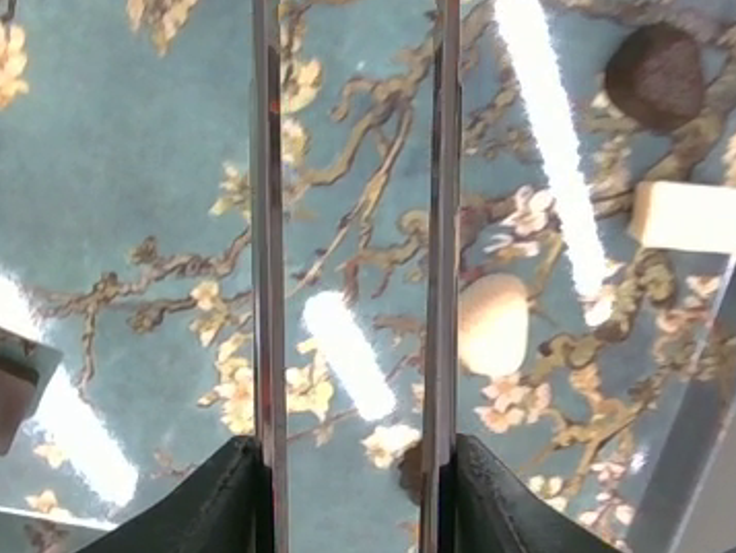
In the real scene, the point at (403, 294) and the point at (318, 192) are separated by 44 mm, point to point.
The range offset of the point at (631, 549) beyond the point at (421, 81) is 46 mm.
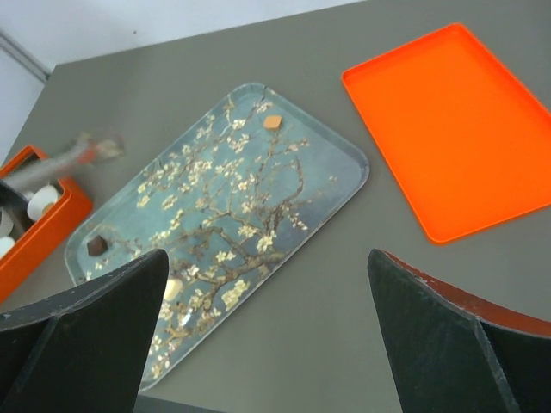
In the real scene, the point at (264, 226) and the point at (362, 34) are separated by 392 mm, point to point.
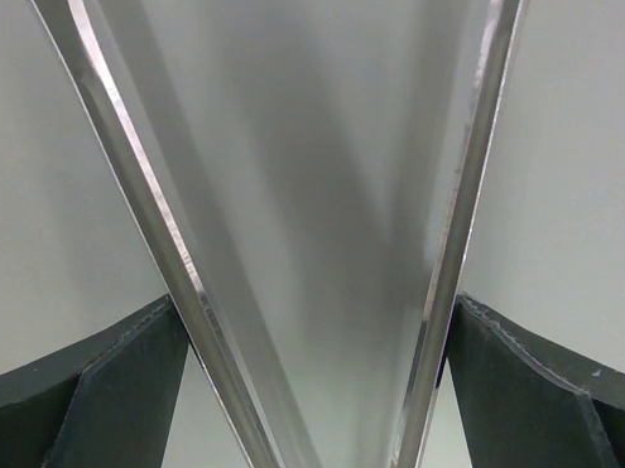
In the real scene, the point at (501, 92) and the point at (589, 68) are separated by 24 mm, point to point.
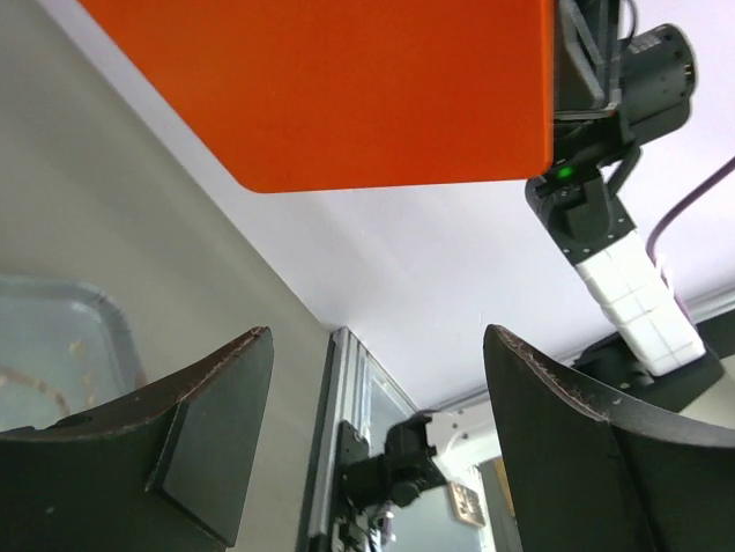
In the real scene, the point at (44, 385) and the point at (14, 340) are separated by 40 mm, point to point.
